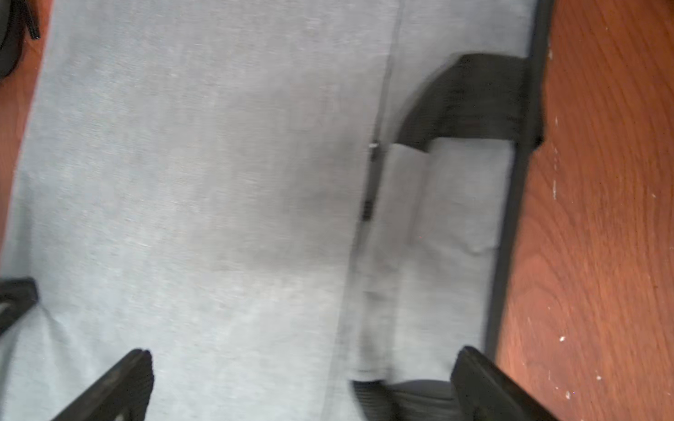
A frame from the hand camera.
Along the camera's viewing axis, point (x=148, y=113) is 18.8 centimetres out.
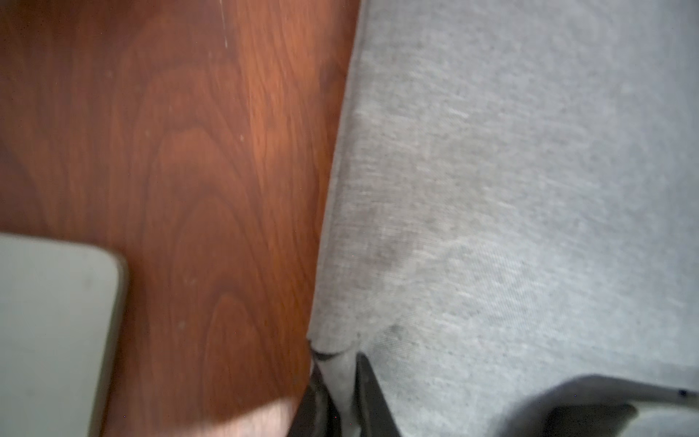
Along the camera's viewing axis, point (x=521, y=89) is 9.2 centimetres out.
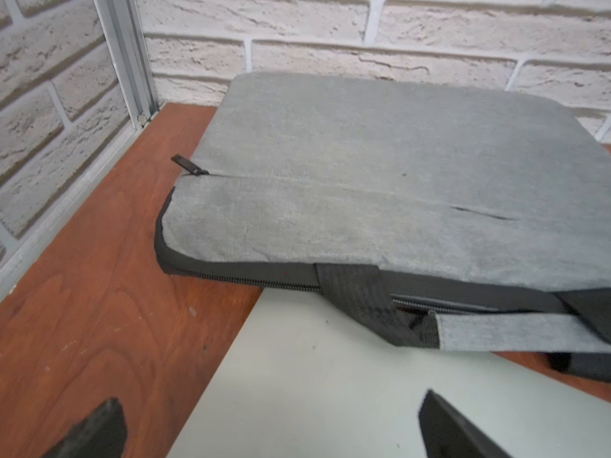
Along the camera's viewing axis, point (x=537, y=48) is 36.3 centimetres out.
